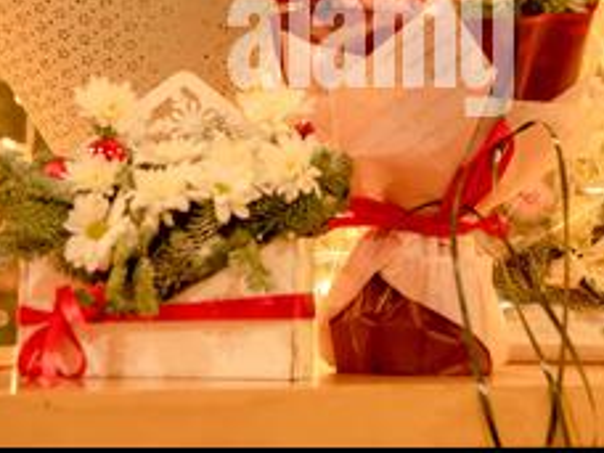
depth at the red ribbon near (72, 316)	2.26 m
distance from camera to the point at (247, 237)	2.24 m
estimated depth of the bouquet of flowers near (427, 117)	2.27 m
the gift box near (178, 327) depth (from camera)	2.25 m
the point at (62, 62) depth	2.48 m
measured depth of the point at (486, 213)	2.39 m
the point at (78, 271) camera range	2.25 m
